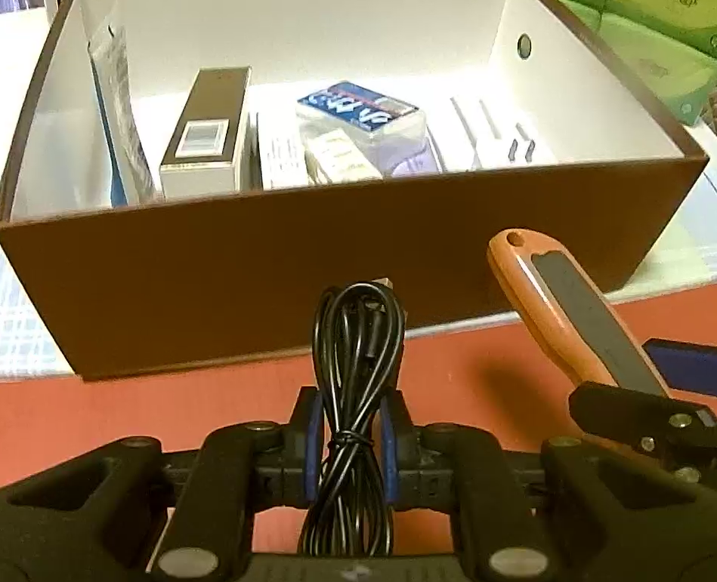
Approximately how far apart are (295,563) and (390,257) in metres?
0.19

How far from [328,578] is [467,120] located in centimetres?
42.1

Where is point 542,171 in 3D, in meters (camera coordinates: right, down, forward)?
(0.078, -0.050, 0.225)

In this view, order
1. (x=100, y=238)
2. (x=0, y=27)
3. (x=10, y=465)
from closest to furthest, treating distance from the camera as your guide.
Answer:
(x=100, y=238)
(x=10, y=465)
(x=0, y=27)

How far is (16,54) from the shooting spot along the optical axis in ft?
1.42

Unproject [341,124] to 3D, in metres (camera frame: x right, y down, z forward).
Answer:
(-0.011, -0.106, 0.349)

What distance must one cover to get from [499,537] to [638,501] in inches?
1.04

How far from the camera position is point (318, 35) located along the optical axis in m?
0.40

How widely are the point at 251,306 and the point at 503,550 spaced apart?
201 millimetres

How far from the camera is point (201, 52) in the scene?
0.39m

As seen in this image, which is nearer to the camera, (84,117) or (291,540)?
(291,540)

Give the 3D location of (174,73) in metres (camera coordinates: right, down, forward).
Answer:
(-0.142, -0.167, 0.395)

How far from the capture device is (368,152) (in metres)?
0.34

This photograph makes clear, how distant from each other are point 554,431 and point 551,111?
23.8 cm

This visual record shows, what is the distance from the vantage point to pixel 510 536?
0.222 feet

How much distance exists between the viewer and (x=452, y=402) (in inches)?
11.47

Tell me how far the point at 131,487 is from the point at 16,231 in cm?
14.2

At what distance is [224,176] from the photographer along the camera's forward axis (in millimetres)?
244

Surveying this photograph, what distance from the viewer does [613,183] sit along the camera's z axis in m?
0.24

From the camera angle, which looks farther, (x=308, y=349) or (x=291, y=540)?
(x=308, y=349)

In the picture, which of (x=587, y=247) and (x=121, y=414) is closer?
(x=121, y=414)

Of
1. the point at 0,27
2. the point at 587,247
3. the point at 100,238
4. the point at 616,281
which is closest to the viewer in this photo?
the point at 100,238

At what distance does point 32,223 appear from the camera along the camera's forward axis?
17.7 centimetres
